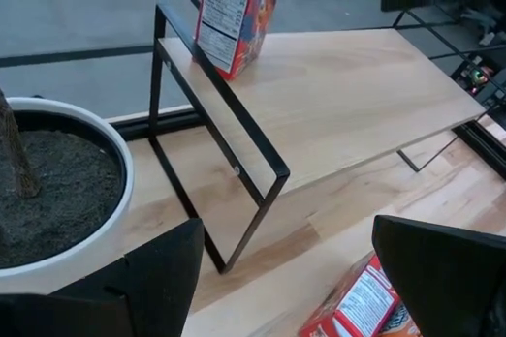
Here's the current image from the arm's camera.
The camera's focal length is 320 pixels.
Tell me the end-effector-frame translation to the white pot located at (37,277). No need to be exact. Reply in plain English.
The white pot located at (37,277) is 13cm to the left, 5cm down and 4cm forward.
Distance between end-effector fingertips and the red box located at (233,19)? No need to be exact. Reply in plain English.
Close to 21cm.
